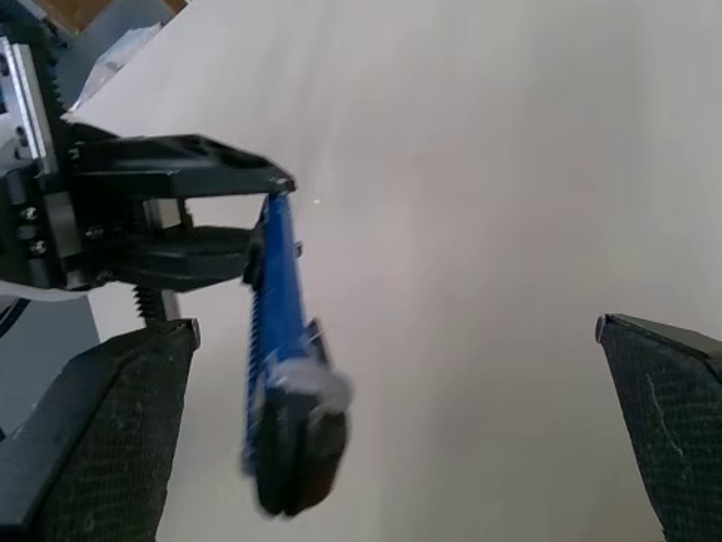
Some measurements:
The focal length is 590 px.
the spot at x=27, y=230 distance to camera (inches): 6.2
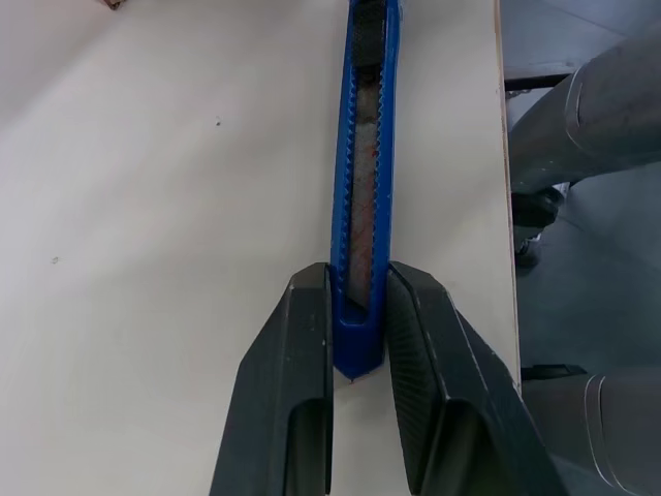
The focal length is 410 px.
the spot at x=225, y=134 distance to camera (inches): 5.0
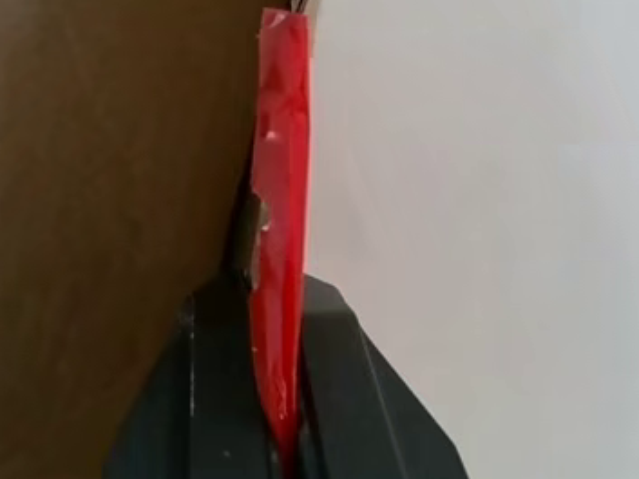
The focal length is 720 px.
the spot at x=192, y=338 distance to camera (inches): 2.7
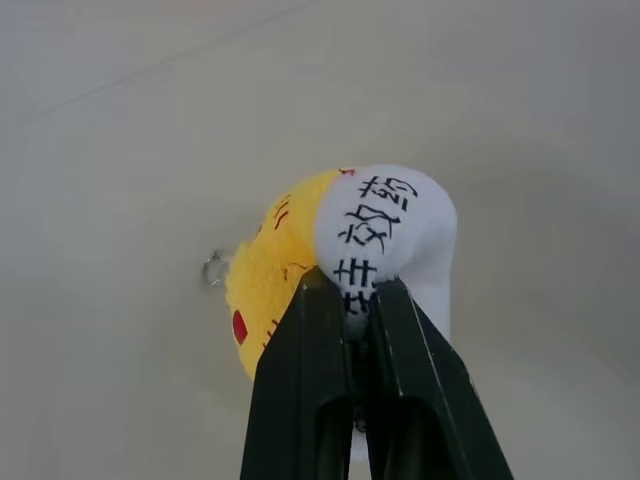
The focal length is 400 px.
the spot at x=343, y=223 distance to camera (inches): 3.2
